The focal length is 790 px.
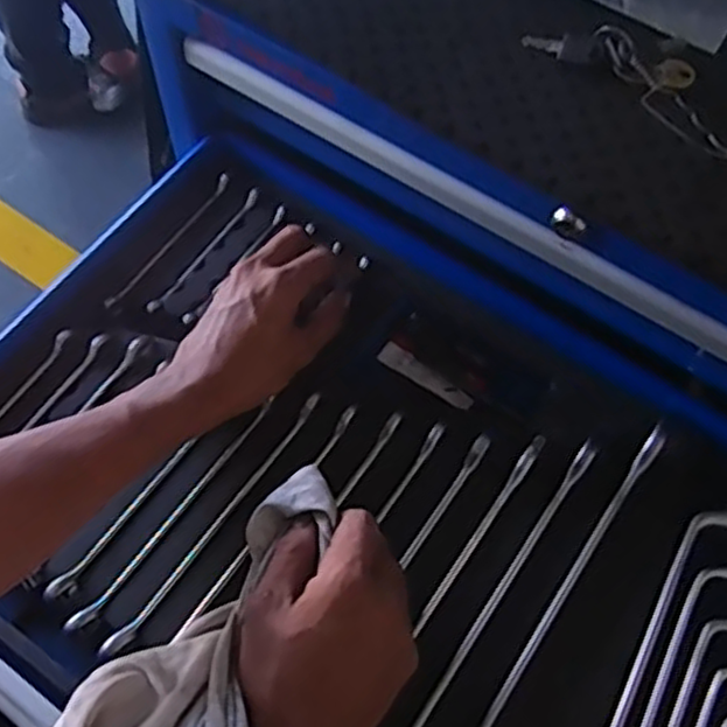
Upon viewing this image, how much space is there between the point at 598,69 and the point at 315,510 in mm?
314

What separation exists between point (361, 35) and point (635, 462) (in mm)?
322

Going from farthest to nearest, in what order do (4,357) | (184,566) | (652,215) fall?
1. (4,357)
2. (184,566)
3. (652,215)

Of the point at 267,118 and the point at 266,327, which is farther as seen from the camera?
the point at 267,118

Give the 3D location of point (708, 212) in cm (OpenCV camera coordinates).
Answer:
(18.9, -8.2, 44.3)

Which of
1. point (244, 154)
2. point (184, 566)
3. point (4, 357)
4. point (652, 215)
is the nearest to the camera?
point (652, 215)

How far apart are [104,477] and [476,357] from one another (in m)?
0.294

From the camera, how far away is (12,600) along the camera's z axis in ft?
1.606

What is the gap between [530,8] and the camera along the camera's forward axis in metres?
0.512

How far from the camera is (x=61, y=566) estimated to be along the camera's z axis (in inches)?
19.40

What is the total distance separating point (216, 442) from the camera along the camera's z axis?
1.753 feet

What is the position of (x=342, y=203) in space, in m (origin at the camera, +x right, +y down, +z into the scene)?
(-0.017, -0.129, 0.646)

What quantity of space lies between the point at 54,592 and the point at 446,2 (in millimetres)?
447

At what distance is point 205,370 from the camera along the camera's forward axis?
49.4cm

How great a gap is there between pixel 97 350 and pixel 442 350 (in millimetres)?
254

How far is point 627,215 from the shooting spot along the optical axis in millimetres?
447

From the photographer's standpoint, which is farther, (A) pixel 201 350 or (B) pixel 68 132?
(B) pixel 68 132

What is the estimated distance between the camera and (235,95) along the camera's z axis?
595mm

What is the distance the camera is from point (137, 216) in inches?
24.00

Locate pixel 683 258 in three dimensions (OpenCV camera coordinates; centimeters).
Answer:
(17.4, -5.7, 43.9)

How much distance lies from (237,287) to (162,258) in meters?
0.118

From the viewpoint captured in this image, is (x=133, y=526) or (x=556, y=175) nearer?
(x=556, y=175)

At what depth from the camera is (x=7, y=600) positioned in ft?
1.613
